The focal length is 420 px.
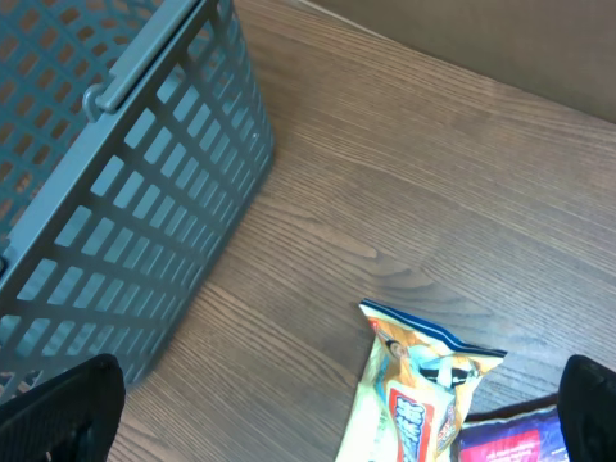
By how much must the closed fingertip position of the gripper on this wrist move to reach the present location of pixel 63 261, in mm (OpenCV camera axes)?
(-152, -16, 164)

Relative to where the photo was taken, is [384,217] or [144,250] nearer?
[144,250]

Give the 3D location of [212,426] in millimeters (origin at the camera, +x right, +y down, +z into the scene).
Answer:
(-97, 201, 432)

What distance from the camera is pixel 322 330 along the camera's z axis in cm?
43.8

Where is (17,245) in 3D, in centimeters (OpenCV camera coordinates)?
(-14.3, 0.7, 21.3)

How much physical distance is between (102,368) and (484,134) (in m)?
0.47

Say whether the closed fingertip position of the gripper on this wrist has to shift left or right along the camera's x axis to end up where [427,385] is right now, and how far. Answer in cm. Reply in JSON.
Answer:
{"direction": "right", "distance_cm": 9.2}

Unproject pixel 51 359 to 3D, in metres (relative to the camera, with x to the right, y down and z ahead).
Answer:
(-0.172, 0.087, 0.289)

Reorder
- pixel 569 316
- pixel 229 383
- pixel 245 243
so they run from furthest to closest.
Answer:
pixel 245 243 > pixel 229 383 > pixel 569 316

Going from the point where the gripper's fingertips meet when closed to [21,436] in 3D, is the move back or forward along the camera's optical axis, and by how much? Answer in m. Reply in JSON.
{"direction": "back", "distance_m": 0.026}

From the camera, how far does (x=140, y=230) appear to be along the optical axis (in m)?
0.31

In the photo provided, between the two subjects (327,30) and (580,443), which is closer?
(580,443)

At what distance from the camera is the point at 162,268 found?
36.4 cm

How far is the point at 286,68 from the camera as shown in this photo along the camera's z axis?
1.823 ft

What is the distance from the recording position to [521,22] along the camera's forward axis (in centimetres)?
41.5

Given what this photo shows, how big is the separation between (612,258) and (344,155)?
0.997ft

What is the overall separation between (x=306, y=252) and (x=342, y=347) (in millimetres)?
111

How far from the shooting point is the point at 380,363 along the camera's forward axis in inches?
15.32

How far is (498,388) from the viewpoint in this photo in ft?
1.26

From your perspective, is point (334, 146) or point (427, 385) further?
point (334, 146)

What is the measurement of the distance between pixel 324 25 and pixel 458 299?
404mm

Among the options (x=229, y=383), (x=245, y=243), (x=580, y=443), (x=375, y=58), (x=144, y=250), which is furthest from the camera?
(x=375, y=58)

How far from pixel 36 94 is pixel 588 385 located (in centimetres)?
55.0

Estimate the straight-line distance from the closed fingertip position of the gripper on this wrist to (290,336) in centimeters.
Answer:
35.7

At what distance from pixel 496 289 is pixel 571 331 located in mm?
79

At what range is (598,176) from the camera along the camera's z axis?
0.43 metres

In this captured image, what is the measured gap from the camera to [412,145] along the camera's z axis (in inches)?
19.00
